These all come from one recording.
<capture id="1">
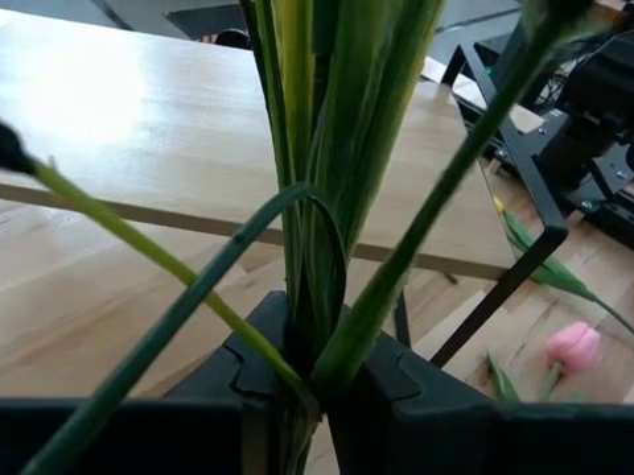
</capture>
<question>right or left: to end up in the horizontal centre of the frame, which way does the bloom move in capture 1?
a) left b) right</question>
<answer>a</answer>
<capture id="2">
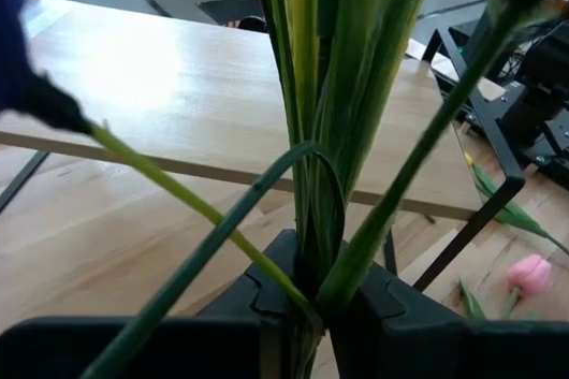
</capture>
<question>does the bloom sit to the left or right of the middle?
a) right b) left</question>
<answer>a</answer>
